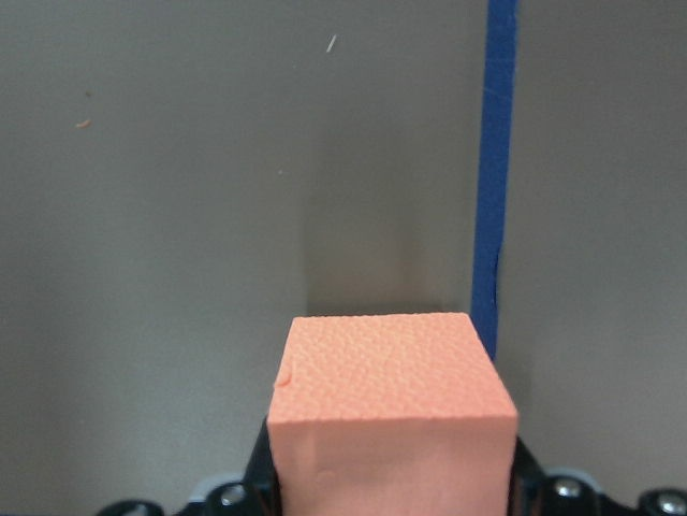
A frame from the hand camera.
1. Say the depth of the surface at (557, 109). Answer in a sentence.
The surface at (557, 109) has a depth from the camera of 164 mm.
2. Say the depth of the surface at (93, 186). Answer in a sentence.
The surface at (93, 186) has a depth from the camera of 174 mm.
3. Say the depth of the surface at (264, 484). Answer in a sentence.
The surface at (264, 484) has a depth from the camera of 117 mm.
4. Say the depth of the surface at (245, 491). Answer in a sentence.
The surface at (245, 491) has a depth from the camera of 115 mm.
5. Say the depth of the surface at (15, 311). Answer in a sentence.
The surface at (15, 311) has a depth from the camera of 184 mm.
